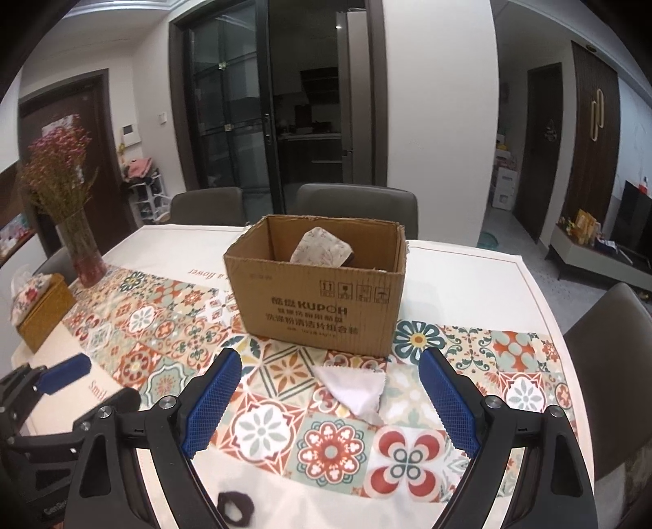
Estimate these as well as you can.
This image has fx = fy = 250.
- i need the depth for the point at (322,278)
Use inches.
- 11.2 in
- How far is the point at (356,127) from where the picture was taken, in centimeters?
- 134.8 cm
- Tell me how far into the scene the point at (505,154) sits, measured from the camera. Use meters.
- 2.562 m
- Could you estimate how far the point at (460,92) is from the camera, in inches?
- 34.1 in
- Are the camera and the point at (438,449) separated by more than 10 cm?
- Yes
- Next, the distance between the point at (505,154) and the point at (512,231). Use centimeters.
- 131.1 cm
